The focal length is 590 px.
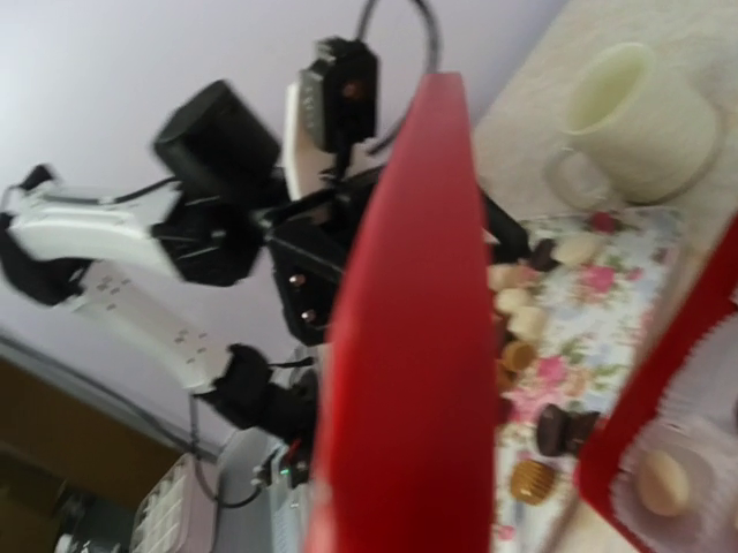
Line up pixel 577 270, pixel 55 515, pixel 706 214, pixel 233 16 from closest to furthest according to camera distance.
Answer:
1. pixel 706 214
2. pixel 577 270
3. pixel 233 16
4. pixel 55 515

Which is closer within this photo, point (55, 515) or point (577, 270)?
point (577, 270)

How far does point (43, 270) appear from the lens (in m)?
0.518

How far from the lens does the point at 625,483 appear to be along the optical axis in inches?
11.61

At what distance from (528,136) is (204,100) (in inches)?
17.21

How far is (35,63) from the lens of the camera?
0.728 metres

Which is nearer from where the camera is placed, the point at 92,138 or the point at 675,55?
the point at 675,55

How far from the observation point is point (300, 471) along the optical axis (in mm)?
669

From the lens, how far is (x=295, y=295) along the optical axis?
294 millimetres

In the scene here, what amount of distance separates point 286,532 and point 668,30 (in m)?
0.673

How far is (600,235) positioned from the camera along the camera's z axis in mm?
456

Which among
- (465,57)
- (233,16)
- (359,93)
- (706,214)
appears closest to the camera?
(359,93)

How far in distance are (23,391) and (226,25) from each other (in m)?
1.203

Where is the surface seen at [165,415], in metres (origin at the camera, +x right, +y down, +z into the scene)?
(-0.332, 0.232, 0.946)

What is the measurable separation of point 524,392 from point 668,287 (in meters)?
0.135

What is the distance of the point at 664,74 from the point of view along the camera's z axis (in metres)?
0.373

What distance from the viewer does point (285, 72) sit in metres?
0.796

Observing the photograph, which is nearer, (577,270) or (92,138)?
(577,270)

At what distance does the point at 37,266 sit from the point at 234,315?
16.75 inches

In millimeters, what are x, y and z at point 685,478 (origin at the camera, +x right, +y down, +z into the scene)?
(169, 106, 276)

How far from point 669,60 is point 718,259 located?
0.310 metres

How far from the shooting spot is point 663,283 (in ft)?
1.186

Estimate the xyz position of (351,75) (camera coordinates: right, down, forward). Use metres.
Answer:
(-0.006, -0.096, 0.272)
